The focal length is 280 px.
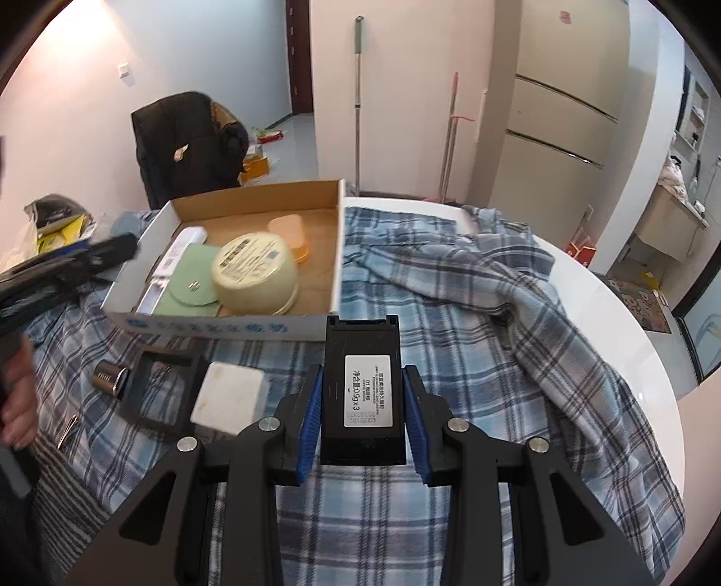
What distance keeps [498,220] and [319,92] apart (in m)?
1.447

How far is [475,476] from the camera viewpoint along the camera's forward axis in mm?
54

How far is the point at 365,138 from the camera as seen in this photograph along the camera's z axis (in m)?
1.387

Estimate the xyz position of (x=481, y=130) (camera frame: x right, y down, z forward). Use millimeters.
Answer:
(651, -907, 1163)

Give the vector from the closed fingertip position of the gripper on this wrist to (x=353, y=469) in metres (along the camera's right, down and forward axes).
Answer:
(-0.005, 0.072, 0.025)

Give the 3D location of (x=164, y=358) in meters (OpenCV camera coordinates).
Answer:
(-0.162, 0.048, 0.185)

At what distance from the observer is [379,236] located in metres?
0.291

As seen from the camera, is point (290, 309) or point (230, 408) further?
point (290, 309)

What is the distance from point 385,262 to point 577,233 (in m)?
1.373

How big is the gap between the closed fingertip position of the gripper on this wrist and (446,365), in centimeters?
9.9

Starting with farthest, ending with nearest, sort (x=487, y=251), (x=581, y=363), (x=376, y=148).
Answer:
1. (x=376, y=148)
2. (x=487, y=251)
3. (x=581, y=363)

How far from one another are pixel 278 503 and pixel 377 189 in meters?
1.711

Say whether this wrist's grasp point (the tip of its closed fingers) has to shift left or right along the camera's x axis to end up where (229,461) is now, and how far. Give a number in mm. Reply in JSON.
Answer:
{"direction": "left", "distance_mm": 38}

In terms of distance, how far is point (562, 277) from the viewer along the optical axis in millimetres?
272

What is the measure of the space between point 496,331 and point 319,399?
0.584 feet

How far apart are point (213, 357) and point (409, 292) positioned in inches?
7.12

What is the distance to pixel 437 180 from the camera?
1505 millimetres

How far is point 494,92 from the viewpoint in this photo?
90.7cm

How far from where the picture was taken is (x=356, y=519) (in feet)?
0.431

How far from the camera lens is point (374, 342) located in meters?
0.118

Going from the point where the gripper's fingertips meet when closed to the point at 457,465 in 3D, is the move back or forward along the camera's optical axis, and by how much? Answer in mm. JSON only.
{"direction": "back", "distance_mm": 67}

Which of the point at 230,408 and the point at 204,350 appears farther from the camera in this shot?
the point at 204,350

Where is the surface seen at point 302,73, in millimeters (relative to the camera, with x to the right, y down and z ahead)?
(-830, -3293, 2951)

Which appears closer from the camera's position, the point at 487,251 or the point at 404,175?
the point at 487,251

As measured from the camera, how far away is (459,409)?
178 millimetres

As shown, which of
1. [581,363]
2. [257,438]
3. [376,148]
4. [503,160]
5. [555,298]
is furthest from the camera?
[376,148]

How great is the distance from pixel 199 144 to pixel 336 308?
4.520 ft
